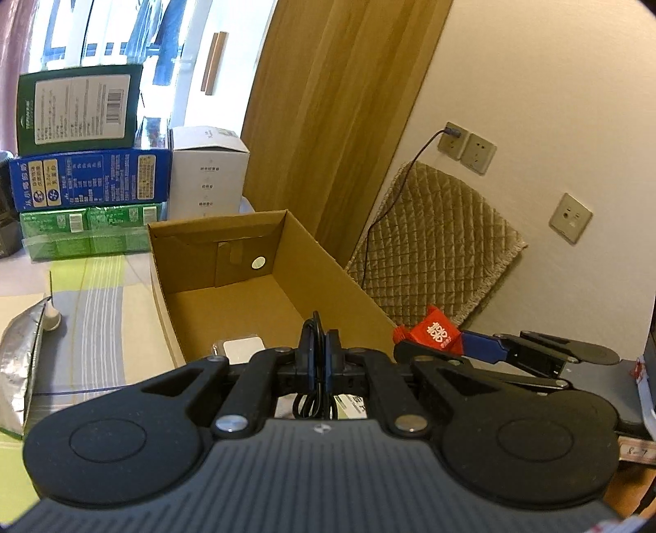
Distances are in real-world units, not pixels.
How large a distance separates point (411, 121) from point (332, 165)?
295 millimetres

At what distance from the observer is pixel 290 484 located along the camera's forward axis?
43 millimetres

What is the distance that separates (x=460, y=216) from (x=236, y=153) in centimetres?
54.0

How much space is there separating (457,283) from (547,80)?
56.7 cm

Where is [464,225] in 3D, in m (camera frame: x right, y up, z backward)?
(0.347, 0.091, -0.692)

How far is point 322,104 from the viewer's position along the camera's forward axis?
26.82 inches

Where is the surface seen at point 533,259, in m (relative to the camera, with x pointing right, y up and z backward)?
(0.497, 0.006, -0.603)

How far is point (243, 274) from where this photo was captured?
19.17 inches

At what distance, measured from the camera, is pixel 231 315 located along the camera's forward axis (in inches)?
17.11

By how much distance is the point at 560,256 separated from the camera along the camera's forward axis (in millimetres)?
542

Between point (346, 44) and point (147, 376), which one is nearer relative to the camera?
point (147, 376)

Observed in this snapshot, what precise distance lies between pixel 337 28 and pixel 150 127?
0.466 metres

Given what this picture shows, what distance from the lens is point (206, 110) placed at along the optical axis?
876 millimetres

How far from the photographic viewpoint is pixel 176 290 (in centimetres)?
42.5

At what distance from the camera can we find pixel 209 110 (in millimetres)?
837

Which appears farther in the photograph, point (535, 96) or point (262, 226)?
point (535, 96)

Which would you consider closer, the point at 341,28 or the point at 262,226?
the point at 262,226

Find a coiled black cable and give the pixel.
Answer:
(313, 328)

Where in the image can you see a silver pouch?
[20, 369]
